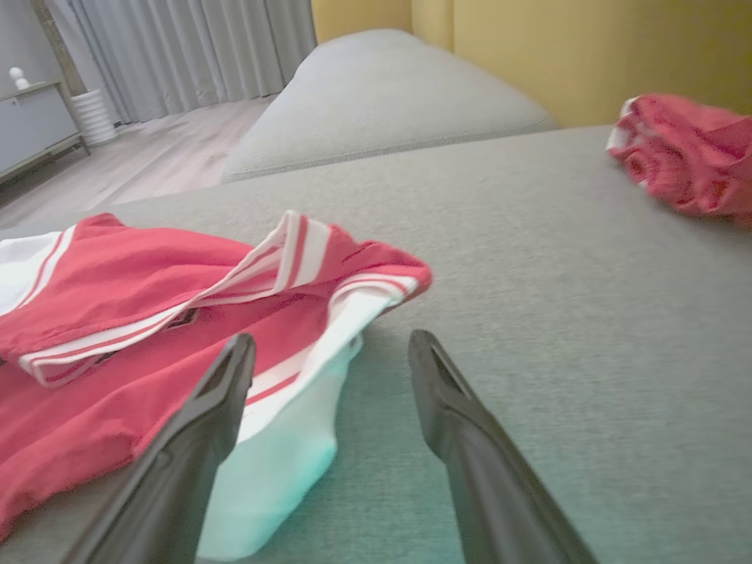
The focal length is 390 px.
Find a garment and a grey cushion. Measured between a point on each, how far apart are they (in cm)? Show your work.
Garment: at (731, 165), depth ≈ 18.5 cm
Grey cushion: at (383, 95), depth ≈ 69.2 cm
Gap across the image ≈ 33.5 cm
Depth gap = 69.2 - 18.5 = 50.7 cm
Straight-line distance = √(gap across the image² + depth gap²) = √(33.5² + 50.7²) = 60.8 cm
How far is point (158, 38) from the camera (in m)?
3.14
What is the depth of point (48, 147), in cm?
236.1
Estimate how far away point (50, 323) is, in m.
0.21
